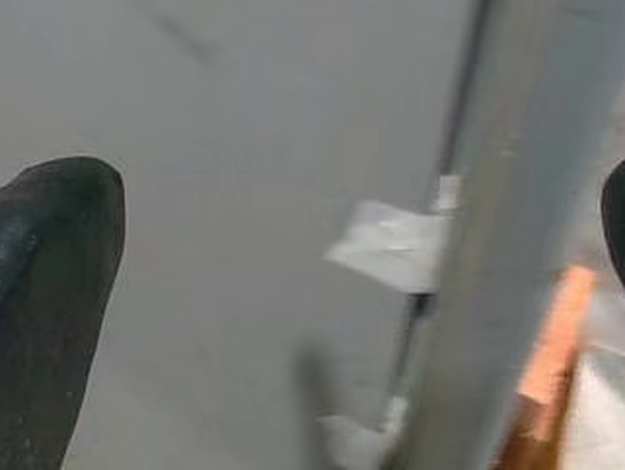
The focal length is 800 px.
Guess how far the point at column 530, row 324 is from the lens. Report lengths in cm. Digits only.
29.1
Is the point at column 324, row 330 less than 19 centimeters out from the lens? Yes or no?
No.
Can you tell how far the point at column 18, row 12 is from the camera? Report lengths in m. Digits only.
0.287
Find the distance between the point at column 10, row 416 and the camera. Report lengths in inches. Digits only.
2.7
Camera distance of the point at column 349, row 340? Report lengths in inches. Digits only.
13.0
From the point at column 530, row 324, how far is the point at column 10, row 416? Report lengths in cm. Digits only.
24.7
